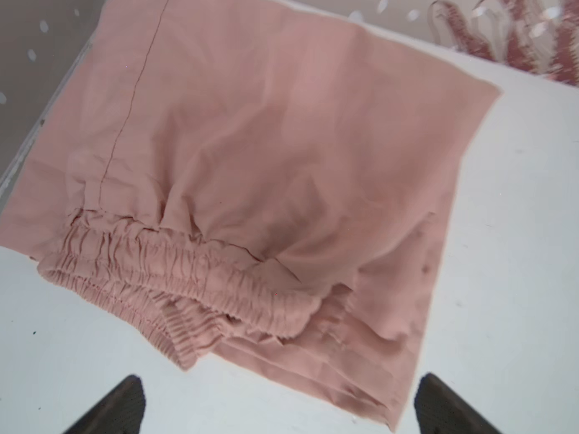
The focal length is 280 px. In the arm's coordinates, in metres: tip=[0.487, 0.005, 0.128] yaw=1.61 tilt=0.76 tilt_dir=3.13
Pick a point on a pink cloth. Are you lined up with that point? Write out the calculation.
Pink cloth: at (234, 192)
Spot straight below the gripper: (269, 352)
Error right in the picture ~ -0.025 m
Error up in the picture ~ 0.103 m
Picture right, in the arm's axes = (cos(yaw), sin(yaw)) = (cos(1.61), sin(1.61)) = (-0.039, 0.999)
Picture up, in the arm's axes = (-sin(yaw), cos(yaw)) = (-0.999, -0.039)
Move = error right * picture right + error up * picture up = -0.025 * (-0.039, 0.999) + 0.103 * (-0.999, -0.039) = (-0.102, -0.029) m
New position = tip + move = (0.487, 0.005) + (-0.102, -0.029) = (0.385, -0.024) m
Length of the move = sqrt((-0.102)**2 + (-0.029)**2) = 0.106 m
Lined up (within 0.02 m)? 0.106 >= 0.02, so no
